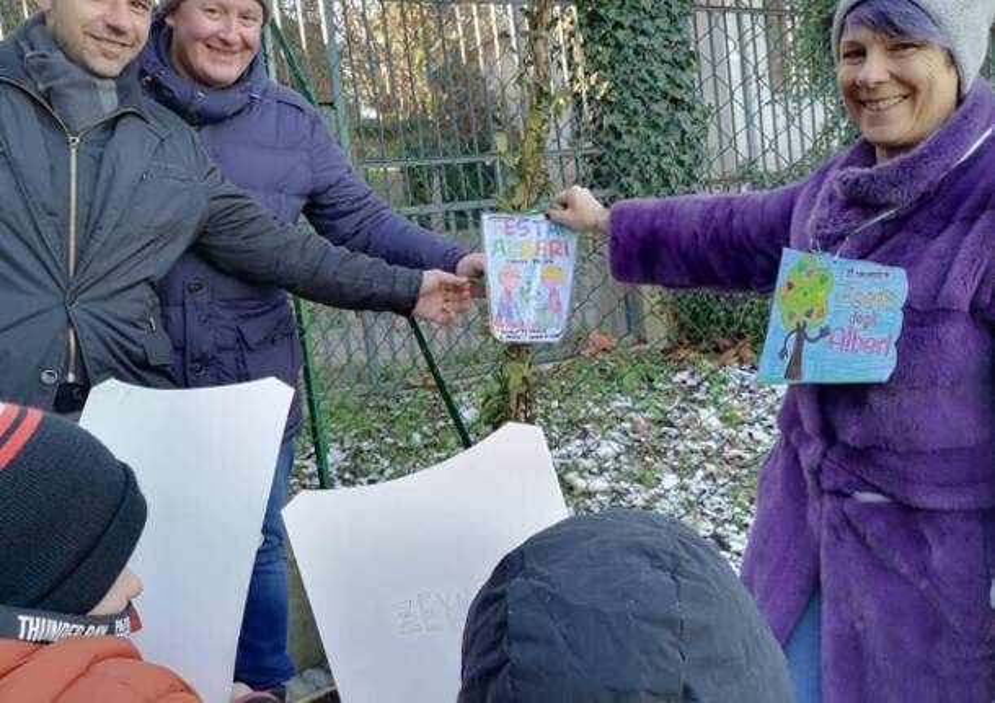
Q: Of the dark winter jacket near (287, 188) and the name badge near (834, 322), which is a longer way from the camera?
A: The dark winter jacket.
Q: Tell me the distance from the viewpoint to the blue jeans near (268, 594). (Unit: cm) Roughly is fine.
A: Around 269 centimeters.
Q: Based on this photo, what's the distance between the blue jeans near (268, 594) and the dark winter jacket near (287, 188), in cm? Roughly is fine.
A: Around 71 centimeters.
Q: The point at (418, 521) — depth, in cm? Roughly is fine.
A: Around 212 centimeters.
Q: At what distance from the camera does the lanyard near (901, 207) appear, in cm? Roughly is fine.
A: Around 225 centimeters.
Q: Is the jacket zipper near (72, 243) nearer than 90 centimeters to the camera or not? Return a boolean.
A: False
